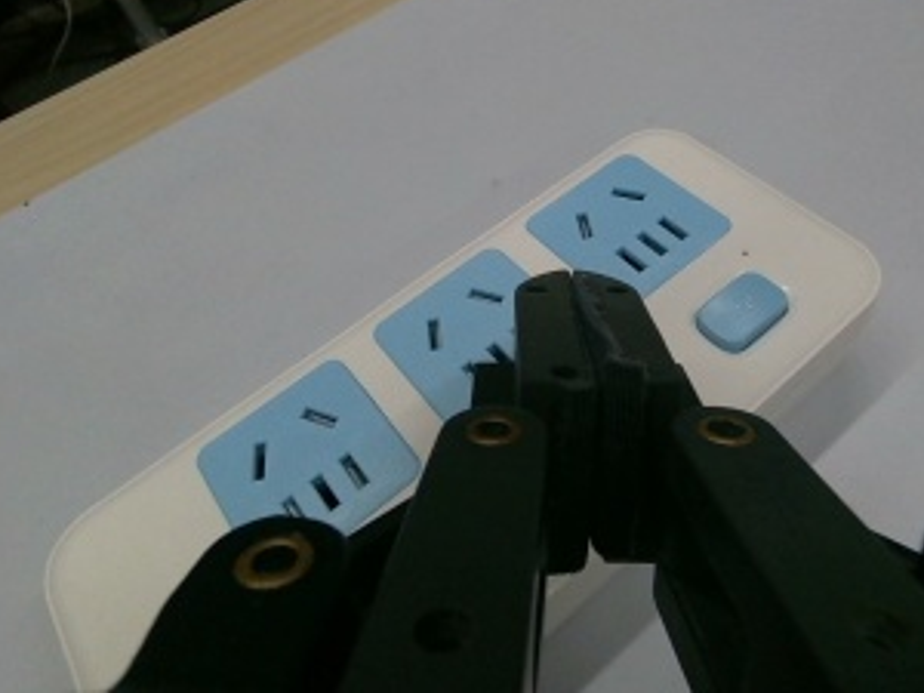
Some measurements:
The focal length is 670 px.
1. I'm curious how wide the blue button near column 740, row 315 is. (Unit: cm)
1.2 cm
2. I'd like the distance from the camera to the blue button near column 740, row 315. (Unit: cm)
13.1 cm
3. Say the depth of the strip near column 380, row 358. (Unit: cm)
13.7 cm
